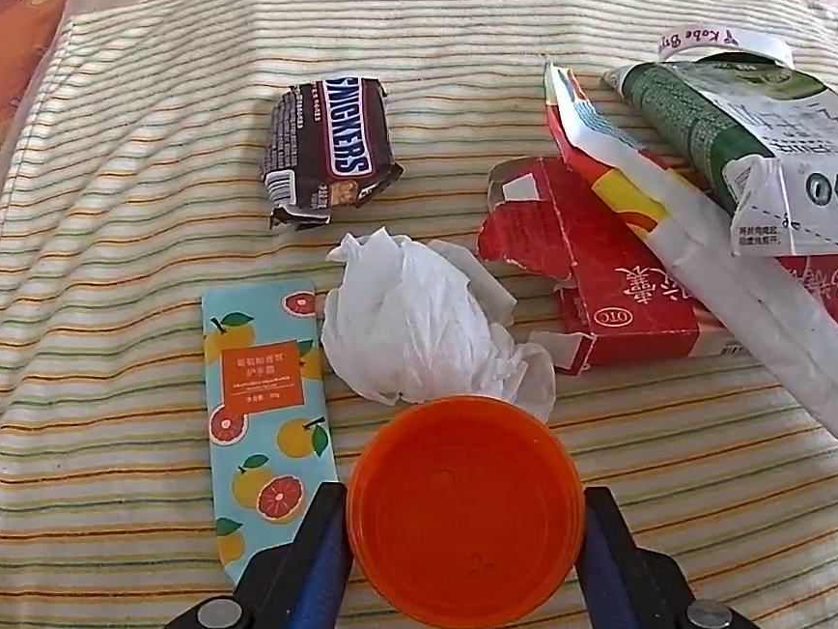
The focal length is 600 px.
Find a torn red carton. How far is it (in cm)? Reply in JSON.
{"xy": [611, 289], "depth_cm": 17.2}
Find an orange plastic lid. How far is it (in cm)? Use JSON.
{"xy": [466, 506], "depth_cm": 11.6}
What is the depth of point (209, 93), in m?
0.23
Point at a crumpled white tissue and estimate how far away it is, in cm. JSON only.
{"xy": [414, 322], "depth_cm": 15.2}
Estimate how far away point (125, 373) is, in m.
0.17
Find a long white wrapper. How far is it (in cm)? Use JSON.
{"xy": [796, 337], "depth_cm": 16.0}
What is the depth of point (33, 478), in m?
0.15
